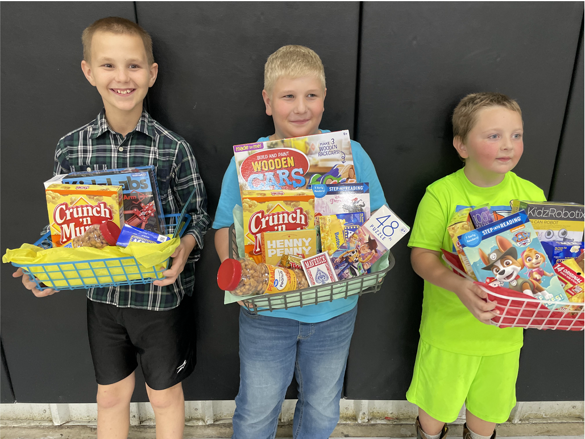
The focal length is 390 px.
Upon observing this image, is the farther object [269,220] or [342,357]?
[342,357]

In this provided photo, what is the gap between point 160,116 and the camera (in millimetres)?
1599

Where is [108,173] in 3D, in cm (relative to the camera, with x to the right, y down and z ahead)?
(-61, -15, 127)

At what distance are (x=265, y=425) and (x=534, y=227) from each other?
121 centimetres

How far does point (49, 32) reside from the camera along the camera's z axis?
1483 mm

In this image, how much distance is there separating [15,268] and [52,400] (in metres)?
0.71

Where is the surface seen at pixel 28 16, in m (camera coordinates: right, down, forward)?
(-1.00, -0.77, 1.46)

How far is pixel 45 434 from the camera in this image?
194 centimetres

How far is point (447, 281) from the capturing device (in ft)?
4.37

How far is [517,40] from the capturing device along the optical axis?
5.05ft

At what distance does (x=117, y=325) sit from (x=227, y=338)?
0.53 m

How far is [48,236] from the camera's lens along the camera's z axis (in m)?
1.35

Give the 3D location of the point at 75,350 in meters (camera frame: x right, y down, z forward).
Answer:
(-1.04, 0.62, 1.85)

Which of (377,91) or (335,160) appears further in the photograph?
(377,91)

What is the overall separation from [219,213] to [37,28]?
1003 mm

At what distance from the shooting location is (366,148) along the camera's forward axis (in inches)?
64.5

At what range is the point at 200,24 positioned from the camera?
1500 mm

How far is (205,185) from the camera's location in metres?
1.69

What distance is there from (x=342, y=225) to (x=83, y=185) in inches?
32.2

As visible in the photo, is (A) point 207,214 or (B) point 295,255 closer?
(B) point 295,255

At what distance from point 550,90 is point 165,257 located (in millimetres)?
1632
